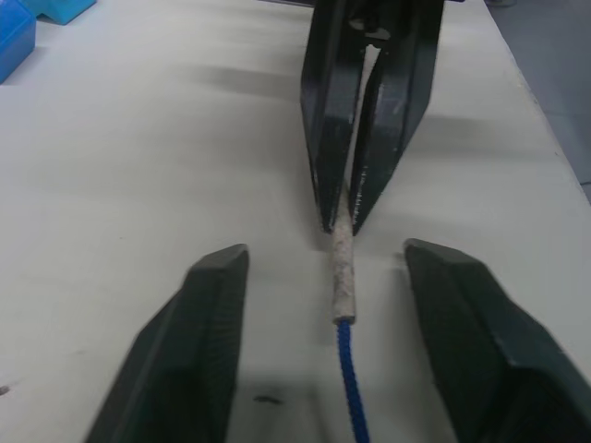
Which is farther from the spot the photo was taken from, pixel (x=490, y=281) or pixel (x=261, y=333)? pixel (x=261, y=333)
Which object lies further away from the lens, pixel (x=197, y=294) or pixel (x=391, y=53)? pixel (x=391, y=53)
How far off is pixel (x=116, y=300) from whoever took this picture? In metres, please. 0.102
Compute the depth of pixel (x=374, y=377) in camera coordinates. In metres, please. 0.091
